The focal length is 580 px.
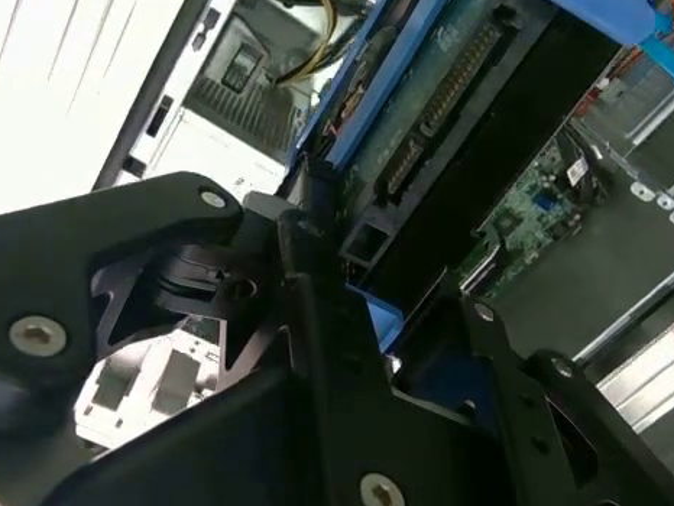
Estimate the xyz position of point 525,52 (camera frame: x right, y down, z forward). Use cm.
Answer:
(3.4, -3.6, 10.2)

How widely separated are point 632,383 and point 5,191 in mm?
688

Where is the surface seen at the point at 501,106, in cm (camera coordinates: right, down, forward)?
(3.0, -2.7, 10.6)

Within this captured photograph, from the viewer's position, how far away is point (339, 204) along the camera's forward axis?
0.137 meters

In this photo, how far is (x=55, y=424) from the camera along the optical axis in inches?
2.62

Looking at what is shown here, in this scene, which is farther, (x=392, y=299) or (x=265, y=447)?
(x=392, y=299)

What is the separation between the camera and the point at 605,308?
40.8 centimetres

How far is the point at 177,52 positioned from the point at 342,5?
178 millimetres

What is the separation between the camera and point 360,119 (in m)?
0.147

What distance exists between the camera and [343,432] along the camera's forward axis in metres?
0.070

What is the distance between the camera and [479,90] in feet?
0.352

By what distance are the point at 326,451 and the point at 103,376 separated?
634 mm

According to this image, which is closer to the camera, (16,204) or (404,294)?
(404,294)

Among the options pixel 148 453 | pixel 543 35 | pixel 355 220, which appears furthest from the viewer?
pixel 355 220

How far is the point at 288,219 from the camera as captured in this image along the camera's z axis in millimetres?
114

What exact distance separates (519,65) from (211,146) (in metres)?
0.256

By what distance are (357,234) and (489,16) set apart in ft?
0.160

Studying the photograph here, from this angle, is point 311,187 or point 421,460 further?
point 311,187

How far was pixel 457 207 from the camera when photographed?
11.7 cm

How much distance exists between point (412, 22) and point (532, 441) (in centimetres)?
9.8

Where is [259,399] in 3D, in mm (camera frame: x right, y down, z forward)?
(-10, 20, 77)

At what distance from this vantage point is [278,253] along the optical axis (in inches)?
4.24

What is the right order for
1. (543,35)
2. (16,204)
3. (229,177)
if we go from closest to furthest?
(543,35)
(229,177)
(16,204)
